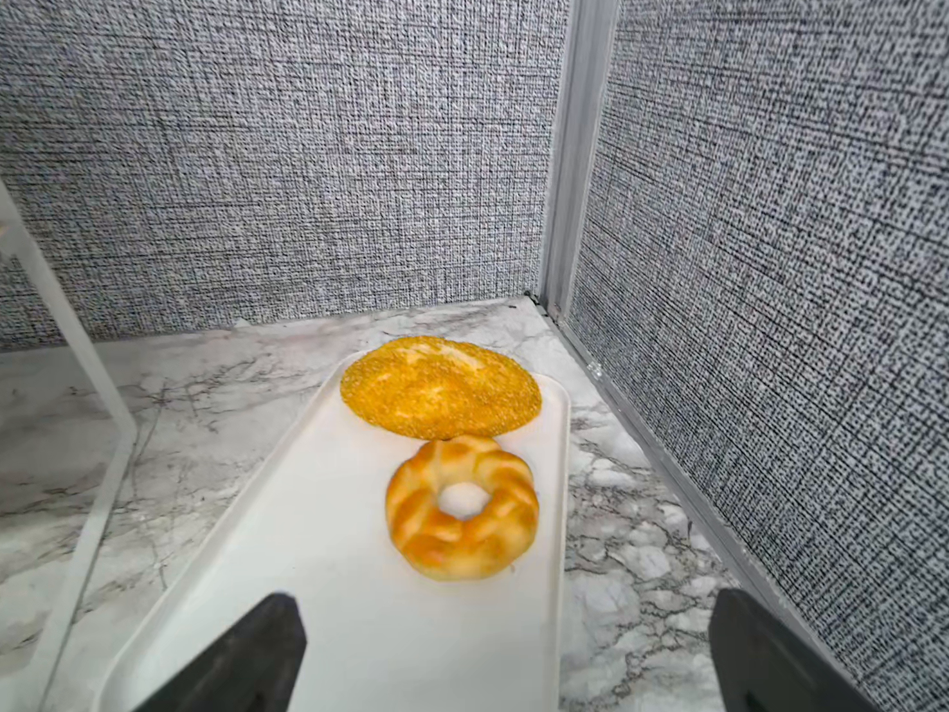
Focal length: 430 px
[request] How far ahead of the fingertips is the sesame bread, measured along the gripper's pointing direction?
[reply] About 9.0 inches, forward only.
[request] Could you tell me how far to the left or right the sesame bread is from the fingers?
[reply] Just about 2.2 inches left.
